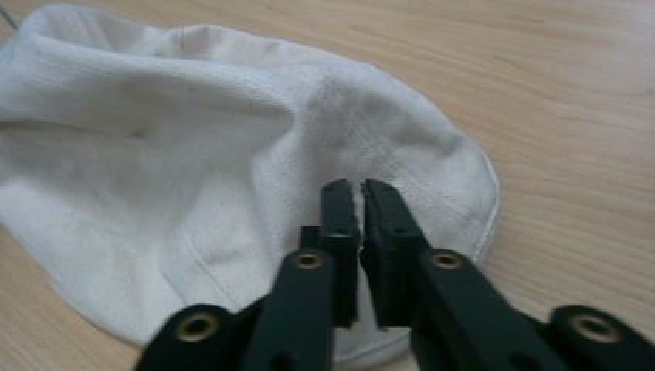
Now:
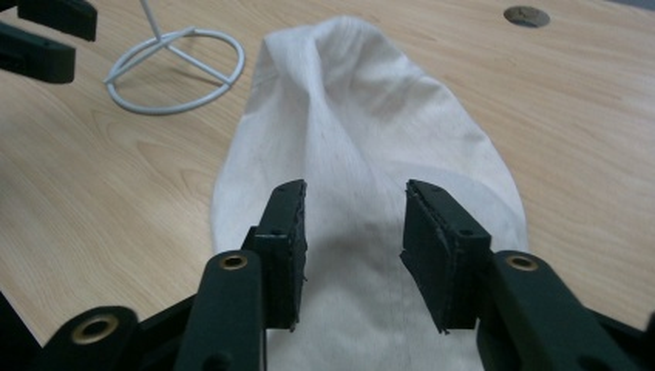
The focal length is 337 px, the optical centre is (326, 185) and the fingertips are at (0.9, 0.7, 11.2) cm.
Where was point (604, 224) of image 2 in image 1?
[529, 159]
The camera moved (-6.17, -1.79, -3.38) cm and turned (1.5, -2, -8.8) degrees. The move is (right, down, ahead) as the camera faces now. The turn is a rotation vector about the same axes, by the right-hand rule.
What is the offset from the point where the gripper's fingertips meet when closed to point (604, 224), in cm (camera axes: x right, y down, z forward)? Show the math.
Match in image 1: (529, 159)
Lens distortion: small
Corrected for the turn = (529, 159) rotated by (-1.5, 2, 8.8) degrees = (546, 200)
Disparity in x = 546 - 604 = -58 px
Pixels from centre = 546 - 326 = 220 px
Depth = (focal length * move right - pixels from centre * move ahead) / disparity = (337 * (-6.17) - 220 * (-3.38)) / (-58) = (-2079.29 - (-743.6)) / (-58) = -1335.69 / (-58) = 23.0 cm
Right of the camera ~ 19.2 cm
Down from the camera ~ 2.8 cm
From the fingertips = (right, down, depth) - fingertips = (19.2, 2.8, 23.0) - (0.9, 0.7, 11.2) = (18.3, 2.1, 11.8) cm
Is that point where the fingertips would close? no
